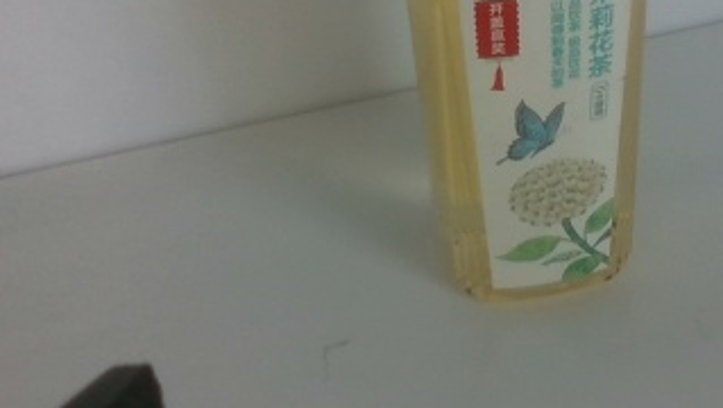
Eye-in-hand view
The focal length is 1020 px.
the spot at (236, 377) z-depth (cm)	32.7
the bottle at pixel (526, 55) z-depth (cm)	25.6
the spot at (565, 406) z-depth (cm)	29.9
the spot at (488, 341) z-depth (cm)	32.1
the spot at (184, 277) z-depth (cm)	36.2
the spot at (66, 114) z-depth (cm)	40.1
